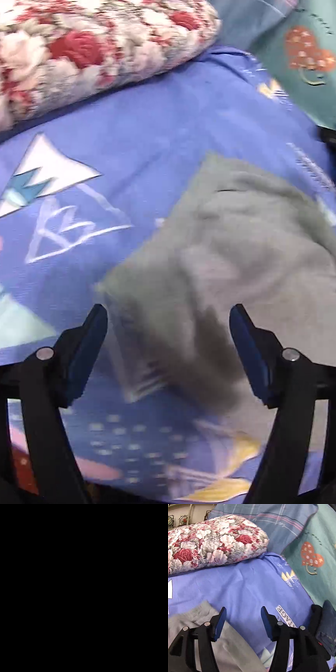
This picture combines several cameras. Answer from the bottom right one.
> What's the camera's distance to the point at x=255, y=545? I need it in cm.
Approximately 35.7 centimetres
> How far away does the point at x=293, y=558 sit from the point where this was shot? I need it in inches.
Approximately 16.9 inches
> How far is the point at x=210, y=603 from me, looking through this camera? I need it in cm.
Approximately 23.3 centimetres
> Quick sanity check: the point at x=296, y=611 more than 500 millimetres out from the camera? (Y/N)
N
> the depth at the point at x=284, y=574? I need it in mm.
Approximately 412 millimetres
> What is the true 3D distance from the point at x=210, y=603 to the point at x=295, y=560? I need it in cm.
Approximately 50.5 centimetres
